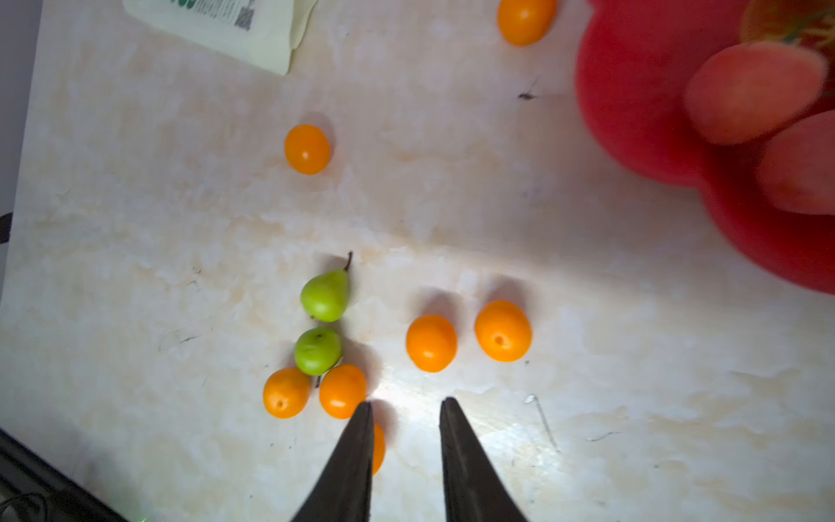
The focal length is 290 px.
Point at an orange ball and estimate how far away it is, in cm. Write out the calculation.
Position in the image: (288, 383)
Endpoints: (266, 382), (306, 402)
Apparent span = sqrt((306 - 266)^2 + (402 - 382)^2) = 45 px
Actual span ≈ 3.1 cm
Distance from the camera = focal length * actual span / apparent span = 290 * 3.1 / 45 = 20.0 cm
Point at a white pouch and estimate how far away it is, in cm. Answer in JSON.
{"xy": [250, 29], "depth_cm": 23.3}
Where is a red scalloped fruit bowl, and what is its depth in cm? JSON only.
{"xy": [648, 40], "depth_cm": 15.8}
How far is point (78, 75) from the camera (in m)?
0.31
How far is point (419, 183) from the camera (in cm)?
20.7
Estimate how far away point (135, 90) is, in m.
0.29
